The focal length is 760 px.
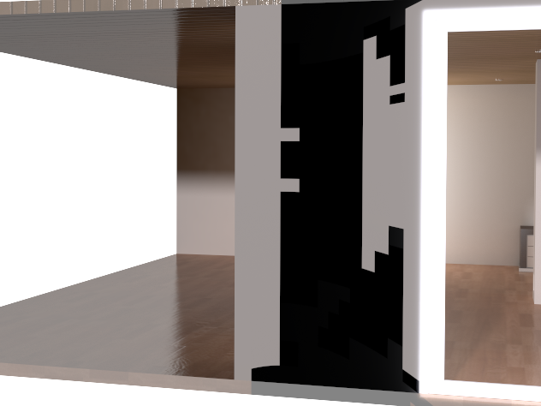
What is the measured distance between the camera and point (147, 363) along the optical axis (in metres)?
6.08

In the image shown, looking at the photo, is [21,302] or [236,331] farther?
[21,302]

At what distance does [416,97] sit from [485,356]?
7.70 feet

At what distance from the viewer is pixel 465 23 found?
500 centimetres

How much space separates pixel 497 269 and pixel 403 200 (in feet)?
20.2

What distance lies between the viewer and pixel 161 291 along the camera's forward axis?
30.2 feet

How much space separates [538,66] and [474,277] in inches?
127

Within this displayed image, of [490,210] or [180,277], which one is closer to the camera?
[180,277]

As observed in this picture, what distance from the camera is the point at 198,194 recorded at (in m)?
12.5

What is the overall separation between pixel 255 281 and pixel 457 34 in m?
2.86

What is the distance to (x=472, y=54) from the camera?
7765mm

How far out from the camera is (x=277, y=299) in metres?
5.48

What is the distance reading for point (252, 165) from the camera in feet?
18.0

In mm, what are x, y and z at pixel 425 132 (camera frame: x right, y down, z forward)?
(1057, -480, 5092)

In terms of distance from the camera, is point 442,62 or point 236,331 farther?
point 236,331

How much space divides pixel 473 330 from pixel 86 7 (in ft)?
14.5

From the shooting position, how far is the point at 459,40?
270 inches

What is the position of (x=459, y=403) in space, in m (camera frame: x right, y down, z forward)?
(1.28, 1.37, 5.14)

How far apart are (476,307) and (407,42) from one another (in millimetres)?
3929

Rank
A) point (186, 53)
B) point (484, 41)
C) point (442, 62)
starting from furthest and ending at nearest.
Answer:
point (186, 53) > point (484, 41) > point (442, 62)

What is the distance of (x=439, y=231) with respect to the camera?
5134 mm

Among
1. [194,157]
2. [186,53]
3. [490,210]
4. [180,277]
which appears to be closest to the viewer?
[186,53]

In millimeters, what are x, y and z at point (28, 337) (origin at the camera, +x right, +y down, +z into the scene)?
(-2129, 1188, 6985)
